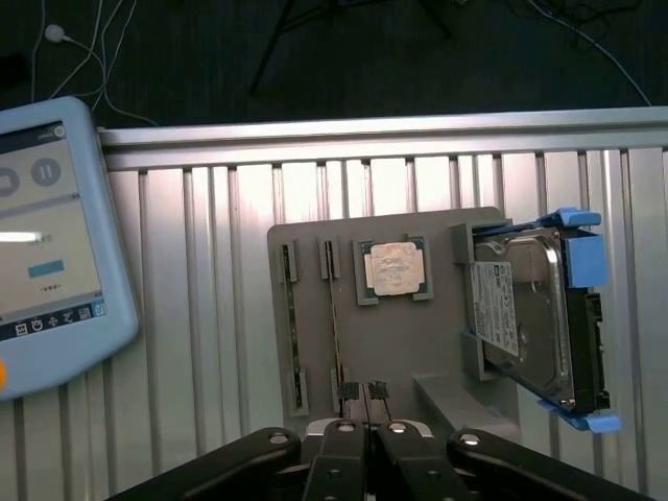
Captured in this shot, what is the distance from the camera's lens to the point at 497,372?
1.046 feet

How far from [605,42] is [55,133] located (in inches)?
58.89

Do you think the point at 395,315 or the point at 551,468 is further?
the point at 395,315

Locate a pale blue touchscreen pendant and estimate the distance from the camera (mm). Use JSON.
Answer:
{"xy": [42, 229], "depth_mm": 333}

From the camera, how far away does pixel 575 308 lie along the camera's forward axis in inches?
8.45

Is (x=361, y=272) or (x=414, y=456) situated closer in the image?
(x=414, y=456)

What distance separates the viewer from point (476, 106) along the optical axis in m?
1.209

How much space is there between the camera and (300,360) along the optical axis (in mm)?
355

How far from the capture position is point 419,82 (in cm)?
120.6

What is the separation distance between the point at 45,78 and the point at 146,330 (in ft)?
4.105

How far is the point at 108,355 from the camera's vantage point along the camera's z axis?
12.93 inches

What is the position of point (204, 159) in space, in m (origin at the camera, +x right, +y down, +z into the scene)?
(-0.116, -0.087, 0.369)

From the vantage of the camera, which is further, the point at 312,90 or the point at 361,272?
the point at 312,90

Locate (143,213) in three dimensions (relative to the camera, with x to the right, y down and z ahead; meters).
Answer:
(-0.171, -0.038, 0.369)

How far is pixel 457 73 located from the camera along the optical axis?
121.2 centimetres

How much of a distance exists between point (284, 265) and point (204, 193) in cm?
10.5

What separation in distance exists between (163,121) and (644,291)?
1216 mm

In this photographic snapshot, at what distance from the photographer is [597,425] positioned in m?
0.204
